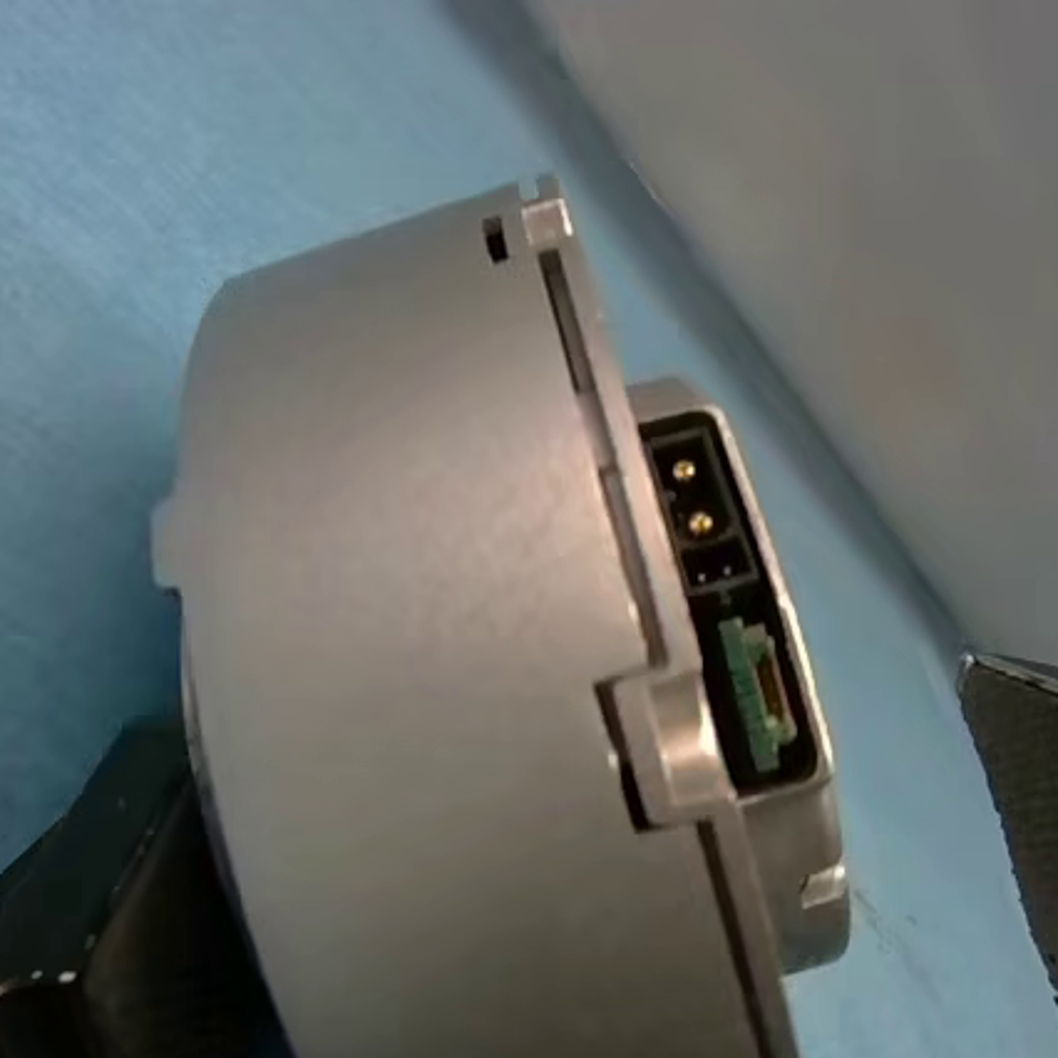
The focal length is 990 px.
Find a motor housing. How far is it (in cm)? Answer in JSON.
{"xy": [411, 748], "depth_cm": 6.5}
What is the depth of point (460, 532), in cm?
6.8
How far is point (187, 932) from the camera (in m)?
0.073
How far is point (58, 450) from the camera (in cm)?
10.5
